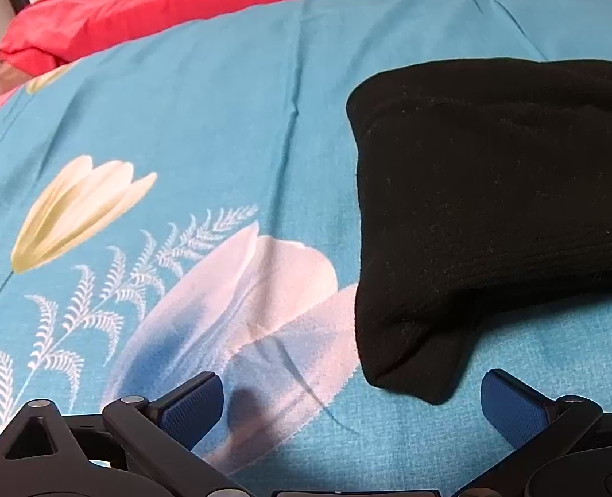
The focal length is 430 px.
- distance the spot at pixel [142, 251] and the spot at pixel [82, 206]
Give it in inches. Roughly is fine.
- That's roughly 4 inches.
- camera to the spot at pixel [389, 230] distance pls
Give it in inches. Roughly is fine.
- Close to 6 inches.
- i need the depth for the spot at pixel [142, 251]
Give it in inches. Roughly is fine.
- Around 10 inches.
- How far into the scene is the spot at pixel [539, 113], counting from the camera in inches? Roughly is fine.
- Looks like 7 inches.
